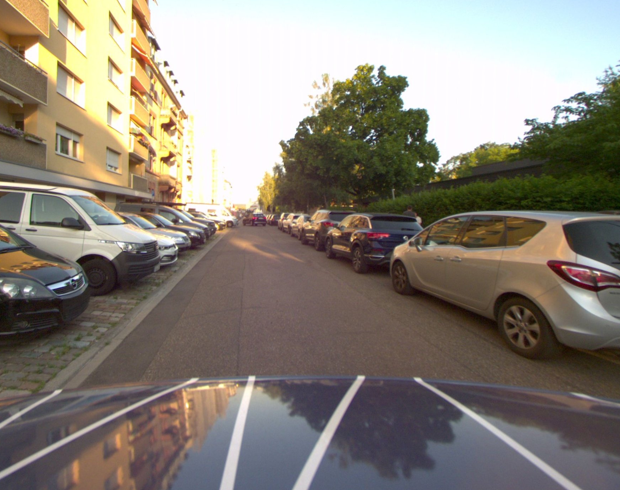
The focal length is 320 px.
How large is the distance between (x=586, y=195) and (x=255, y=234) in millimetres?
17423

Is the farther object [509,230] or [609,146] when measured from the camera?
[609,146]

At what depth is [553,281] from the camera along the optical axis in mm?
3726

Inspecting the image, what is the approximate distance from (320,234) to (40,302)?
10.2 m

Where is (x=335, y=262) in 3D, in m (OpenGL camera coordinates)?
(0.74, -0.54, -11.21)

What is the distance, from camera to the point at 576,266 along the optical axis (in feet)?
12.0

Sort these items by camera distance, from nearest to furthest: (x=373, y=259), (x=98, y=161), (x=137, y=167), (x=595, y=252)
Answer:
(x=595, y=252), (x=373, y=259), (x=98, y=161), (x=137, y=167)

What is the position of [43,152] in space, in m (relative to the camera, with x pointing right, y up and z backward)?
(-10.59, 3.62, -10.87)

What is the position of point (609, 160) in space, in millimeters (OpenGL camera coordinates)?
(9223, 2753, -11888)

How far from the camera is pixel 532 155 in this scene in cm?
1311

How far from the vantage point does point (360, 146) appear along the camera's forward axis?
2190 cm

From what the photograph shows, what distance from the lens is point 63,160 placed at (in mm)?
12728

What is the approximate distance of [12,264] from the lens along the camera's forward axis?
3.58m

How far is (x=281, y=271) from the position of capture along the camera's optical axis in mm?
9080

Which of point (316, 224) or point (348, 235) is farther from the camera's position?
point (316, 224)

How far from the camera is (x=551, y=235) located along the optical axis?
12.6 feet

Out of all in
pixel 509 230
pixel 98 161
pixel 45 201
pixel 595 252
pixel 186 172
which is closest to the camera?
pixel 595 252

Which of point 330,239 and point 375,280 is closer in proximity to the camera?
point 375,280

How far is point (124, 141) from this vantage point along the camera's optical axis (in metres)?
19.6

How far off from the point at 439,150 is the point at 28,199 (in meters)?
28.2

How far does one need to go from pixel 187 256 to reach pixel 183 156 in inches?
1142

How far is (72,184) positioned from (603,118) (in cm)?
1911

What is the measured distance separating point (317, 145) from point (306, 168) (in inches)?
185
